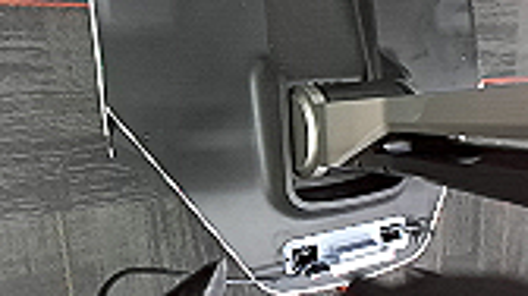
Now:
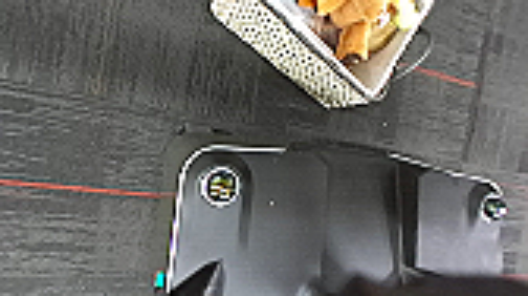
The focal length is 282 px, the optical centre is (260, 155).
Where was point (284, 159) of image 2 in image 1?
out of view
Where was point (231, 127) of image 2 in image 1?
out of view
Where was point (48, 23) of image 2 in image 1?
out of view
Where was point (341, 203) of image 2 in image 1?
out of view
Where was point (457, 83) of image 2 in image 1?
out of view
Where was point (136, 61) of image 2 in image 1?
out of view
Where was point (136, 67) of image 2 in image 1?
out of view
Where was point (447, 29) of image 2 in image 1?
out of view
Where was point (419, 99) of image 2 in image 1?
out of view
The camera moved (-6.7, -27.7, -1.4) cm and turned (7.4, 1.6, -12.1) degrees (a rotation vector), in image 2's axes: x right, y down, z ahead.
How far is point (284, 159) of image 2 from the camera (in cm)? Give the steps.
Same point in image 1: out of view, so can't triangulate
Estimated depth ≈ 43.3 cm
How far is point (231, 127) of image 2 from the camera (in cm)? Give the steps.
Same point in image 1: out of view, so can't triangulate
Estimated depth ≈ 67.3 cm
